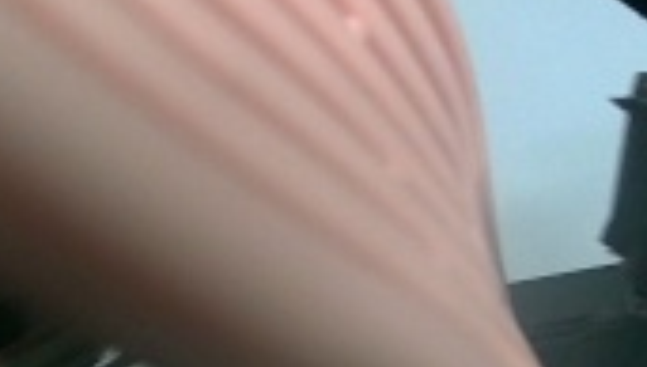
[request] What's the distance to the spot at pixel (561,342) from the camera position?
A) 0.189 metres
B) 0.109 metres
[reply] B)
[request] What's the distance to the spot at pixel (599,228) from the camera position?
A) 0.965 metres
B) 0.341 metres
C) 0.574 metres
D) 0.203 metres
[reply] B)
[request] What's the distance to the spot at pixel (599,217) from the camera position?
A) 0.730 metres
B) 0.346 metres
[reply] B)
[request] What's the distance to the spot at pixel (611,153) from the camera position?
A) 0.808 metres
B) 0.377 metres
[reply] B)
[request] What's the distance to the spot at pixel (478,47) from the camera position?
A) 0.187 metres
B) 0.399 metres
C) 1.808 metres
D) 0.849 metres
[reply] B)
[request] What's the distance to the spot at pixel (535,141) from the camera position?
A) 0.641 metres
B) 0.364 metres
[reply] B)
